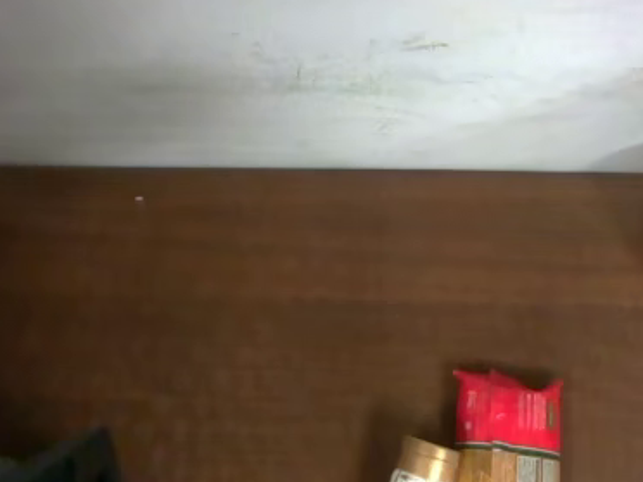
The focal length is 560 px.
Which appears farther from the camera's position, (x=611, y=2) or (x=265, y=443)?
(x=265, y=443)

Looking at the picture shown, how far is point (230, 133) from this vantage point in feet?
1.957

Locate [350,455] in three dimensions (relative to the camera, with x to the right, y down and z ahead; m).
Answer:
(0.025, 0.184, 0.478)

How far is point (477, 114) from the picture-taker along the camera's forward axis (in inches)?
20.29

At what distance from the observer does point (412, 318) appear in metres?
0.526

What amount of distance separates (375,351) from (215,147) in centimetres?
28.0

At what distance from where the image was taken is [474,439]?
17.15 inches

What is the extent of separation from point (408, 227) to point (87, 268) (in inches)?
13.14

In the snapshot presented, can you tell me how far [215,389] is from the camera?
0.528 metres

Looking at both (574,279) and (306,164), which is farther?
(306,164)

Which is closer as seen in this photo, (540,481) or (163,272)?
(540,481)

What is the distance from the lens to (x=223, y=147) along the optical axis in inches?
24.43

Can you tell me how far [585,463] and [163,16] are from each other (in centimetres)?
50.1

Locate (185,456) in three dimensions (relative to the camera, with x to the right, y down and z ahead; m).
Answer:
(-0.116, 0.189, 0.504)

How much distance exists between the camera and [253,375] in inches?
20.77

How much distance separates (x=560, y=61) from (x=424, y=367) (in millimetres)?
289

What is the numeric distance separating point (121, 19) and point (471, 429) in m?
0.434

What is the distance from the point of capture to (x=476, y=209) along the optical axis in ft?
1.864

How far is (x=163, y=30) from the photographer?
480mm

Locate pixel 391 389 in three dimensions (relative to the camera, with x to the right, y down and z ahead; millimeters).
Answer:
(64, 134, 498)

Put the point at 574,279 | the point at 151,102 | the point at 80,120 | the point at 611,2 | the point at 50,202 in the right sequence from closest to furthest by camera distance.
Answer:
the point at 611,2 → the point at 574,279 → the point at 151,102 → the point at 80,120 → the point at 50,202

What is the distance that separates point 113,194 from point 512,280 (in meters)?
0.439

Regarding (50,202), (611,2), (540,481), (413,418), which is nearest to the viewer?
(611,2)
